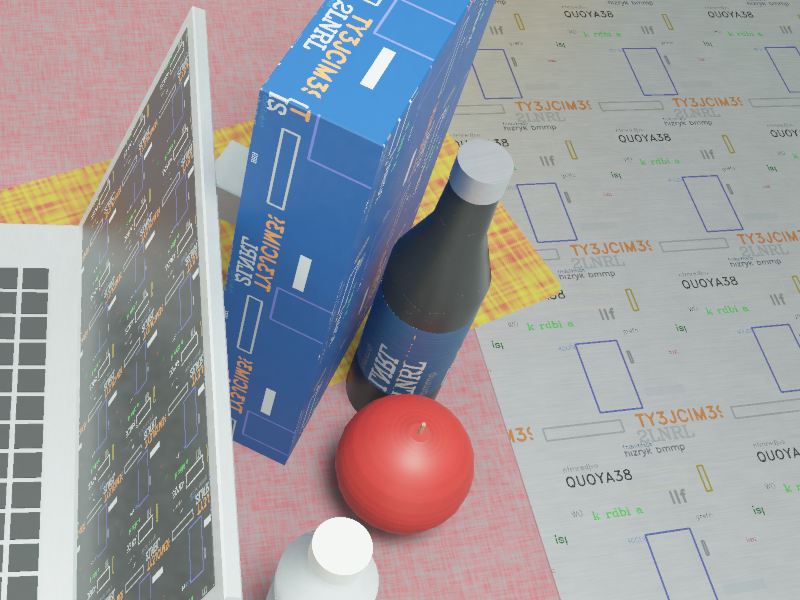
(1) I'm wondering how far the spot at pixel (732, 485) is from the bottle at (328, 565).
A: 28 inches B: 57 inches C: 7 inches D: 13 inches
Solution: B: 57 inches
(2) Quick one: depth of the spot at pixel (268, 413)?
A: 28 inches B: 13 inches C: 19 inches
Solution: A: 28 inches
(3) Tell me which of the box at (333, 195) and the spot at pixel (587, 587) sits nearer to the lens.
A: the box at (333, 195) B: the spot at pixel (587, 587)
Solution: A: the box at (333, 195)
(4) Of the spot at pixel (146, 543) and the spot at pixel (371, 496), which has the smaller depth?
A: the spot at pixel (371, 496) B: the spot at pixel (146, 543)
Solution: B: the spot at pixel (146, 543)
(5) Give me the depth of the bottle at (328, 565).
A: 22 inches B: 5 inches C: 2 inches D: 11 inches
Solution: A: 22 inches
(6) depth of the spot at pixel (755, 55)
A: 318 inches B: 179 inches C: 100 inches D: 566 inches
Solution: C: 100 inches
